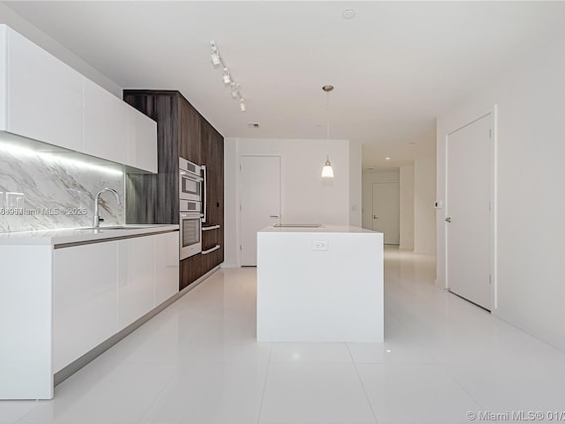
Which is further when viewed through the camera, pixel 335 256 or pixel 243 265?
pixel 243 265

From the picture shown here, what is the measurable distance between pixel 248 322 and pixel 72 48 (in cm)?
270

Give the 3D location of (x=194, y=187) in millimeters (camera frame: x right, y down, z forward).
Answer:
(-1107, -305, 4081)

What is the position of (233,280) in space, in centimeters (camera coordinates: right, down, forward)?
(-73, 100, 479)

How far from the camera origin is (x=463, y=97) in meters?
3.68

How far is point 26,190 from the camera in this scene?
2207 mm

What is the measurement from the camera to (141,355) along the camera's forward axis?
87.1 inches

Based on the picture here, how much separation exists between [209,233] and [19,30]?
3.12 meters

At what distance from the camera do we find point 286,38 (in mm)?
2447

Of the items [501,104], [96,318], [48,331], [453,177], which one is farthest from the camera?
[453,177]

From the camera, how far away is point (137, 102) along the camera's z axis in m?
3.50

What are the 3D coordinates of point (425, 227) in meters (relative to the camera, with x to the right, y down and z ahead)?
(3.53, 0.38, 8.13)

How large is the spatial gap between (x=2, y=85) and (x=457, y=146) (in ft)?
13.8

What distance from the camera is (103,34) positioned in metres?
2.39

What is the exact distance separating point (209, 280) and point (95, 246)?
111 inches

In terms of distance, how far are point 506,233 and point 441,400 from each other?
197cm

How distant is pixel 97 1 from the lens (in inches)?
79.4

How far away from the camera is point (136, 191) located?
3.52 meters

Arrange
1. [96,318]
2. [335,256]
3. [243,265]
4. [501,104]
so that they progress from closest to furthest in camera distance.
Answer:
[96,318]
[335,256]
[501,104]
[243,265]

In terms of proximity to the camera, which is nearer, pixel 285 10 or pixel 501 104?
pixel 285 10

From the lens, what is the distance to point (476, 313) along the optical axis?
10.7ft

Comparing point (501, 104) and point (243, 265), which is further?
point (243, 265)

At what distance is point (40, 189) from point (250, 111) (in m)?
2.62
